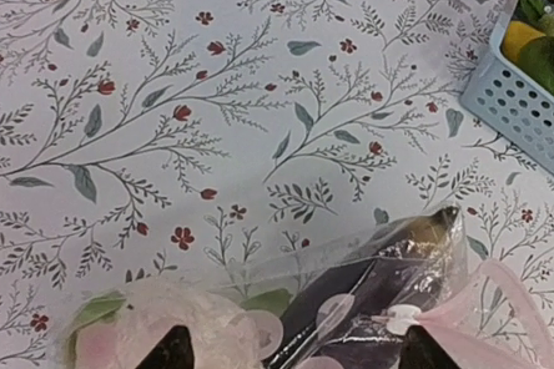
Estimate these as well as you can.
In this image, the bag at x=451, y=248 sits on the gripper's right.
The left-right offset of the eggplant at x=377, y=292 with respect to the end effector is 3.8 cm to the right.
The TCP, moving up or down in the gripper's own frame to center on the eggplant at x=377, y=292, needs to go 6.6 cm down.
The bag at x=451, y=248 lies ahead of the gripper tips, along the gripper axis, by 10.3 cm.
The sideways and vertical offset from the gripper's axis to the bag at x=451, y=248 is 8.1 cm to the right and 5.9 cm down.
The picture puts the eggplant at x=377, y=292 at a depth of 19.4 cm.
